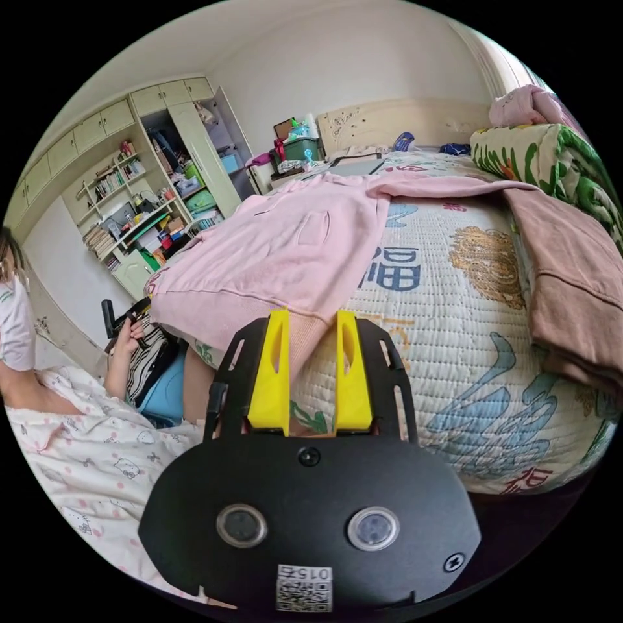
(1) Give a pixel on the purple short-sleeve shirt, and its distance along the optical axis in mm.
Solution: Not in frame
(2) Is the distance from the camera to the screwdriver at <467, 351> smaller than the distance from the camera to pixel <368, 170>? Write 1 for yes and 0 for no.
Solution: Screwdriver not visible
(3) Give the pixel coordinates of the quilted bedspread.
Solution: <454, 305>
